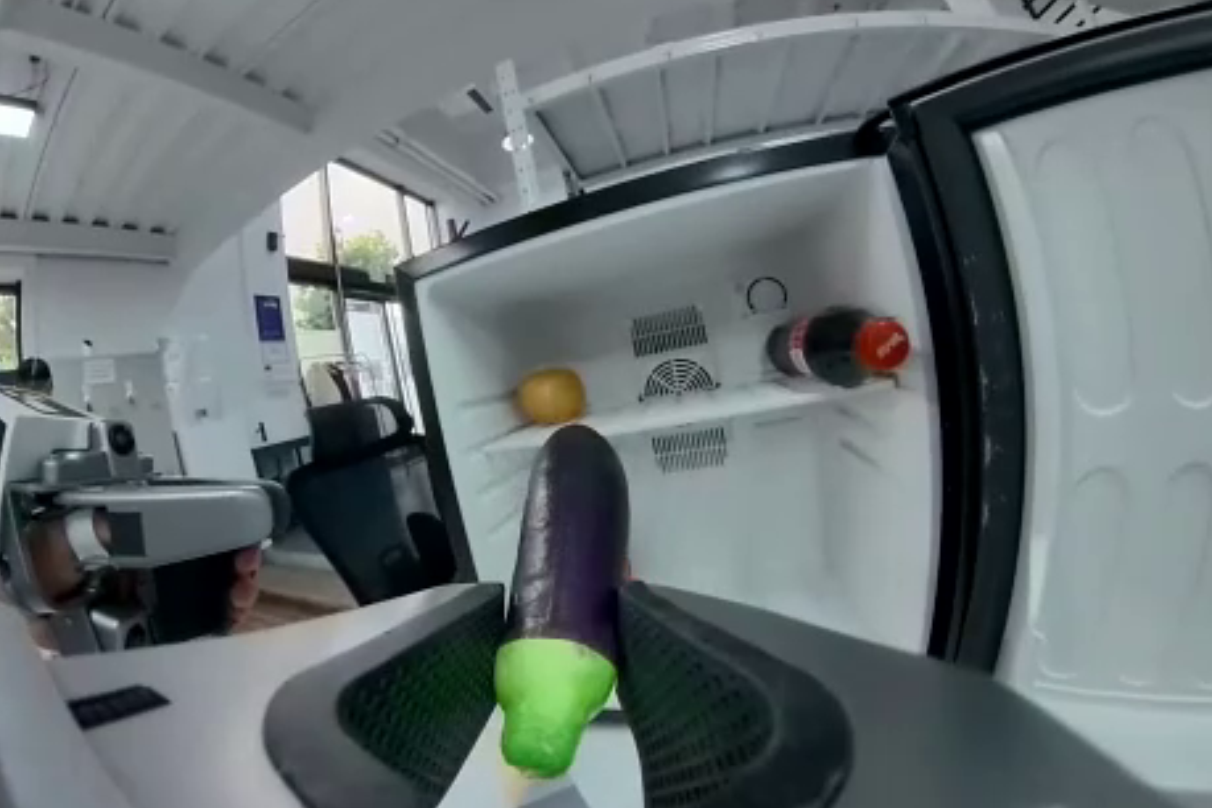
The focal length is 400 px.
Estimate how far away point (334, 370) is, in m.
3.76
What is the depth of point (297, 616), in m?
1.81
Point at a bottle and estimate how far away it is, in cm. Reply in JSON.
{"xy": [838, 344], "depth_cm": 24.0}
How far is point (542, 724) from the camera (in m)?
0.08
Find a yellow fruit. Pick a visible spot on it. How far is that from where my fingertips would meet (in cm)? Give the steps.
Where the fingertips would meet: pixel (535, 573), depth ≈ 10.7 cm
Yellow fruit: pixel (550, 394), depth ≈ 40.7 cm
Ahead = object depth - fingertip depth = 40.7 - 10.7 = 30.0 cm
Right of the fingertips ≈ -0.3 cm
Down from the fingertips ≈ -4.4 cm
Straight-line distance = √(ahead² + right² + down²) = √(30.0² + (-0.3)² + (-4.4)²) = 30.3 cm
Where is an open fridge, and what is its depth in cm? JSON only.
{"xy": [772, 529], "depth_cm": 44.5}
